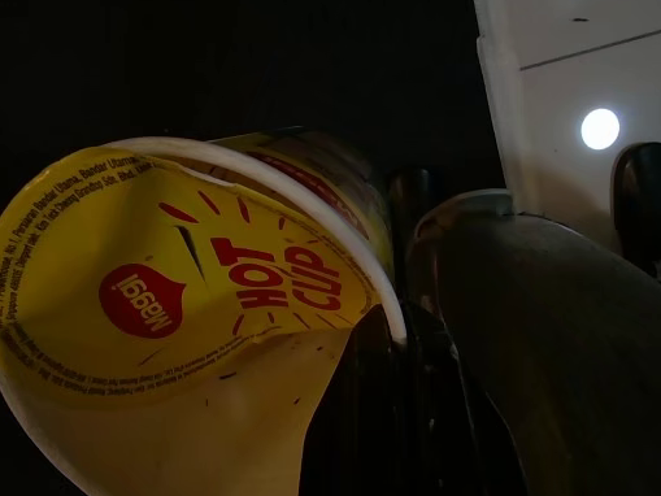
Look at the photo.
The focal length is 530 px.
Estimate how far from the lens point x=279, y=378 is. Tell me briefly. -> 160 millimeters from the camera.
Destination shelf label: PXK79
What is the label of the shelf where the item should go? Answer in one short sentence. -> The destination shelf label is PXK79.
What is the depth value of the yellow noodle cup at x=194, y=349? Tell me briefly. -> Close to 152 millimeters.
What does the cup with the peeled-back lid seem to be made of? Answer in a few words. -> Paper or cardboard
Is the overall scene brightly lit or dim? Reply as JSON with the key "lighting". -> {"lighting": "dim"}
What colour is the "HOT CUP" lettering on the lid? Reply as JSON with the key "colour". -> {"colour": "red"}
